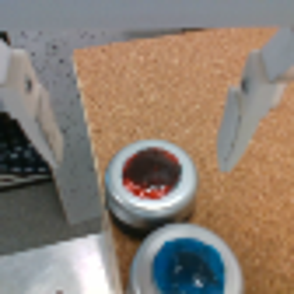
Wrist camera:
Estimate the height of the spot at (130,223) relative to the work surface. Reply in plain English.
Relative to the work surface, the height of the spot at (130,223) is 1.9 cm.

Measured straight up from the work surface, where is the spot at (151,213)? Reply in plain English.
Measured up from the work surface, the spot at (151,213) is at 3.3 cm.

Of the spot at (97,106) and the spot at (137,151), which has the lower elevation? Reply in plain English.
Of the spot at (97,106) and the spot at (137,151), the spot at (97,106) is lower.

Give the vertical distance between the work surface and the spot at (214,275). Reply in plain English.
Relative to the work surface, the height of the spot at (214,275) is 4.3 cm.

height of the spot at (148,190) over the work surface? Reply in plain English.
Measured up from the work surface, the spot at (148,190) is at 3.9 cm.

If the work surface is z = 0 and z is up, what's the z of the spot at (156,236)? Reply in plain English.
Relative to the work surface, the height of the spot at (156,236) is 3.8 cm.

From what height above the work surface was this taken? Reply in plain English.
The lens's height over the work surface is 25.3 cm.

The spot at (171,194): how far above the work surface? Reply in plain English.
Measured up from the work surface, the spot at (171,194) is at 3.7 cm.

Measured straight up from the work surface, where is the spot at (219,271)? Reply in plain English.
Relative to the work surface, the height of the spot at (219,271) is 4.3 cm.

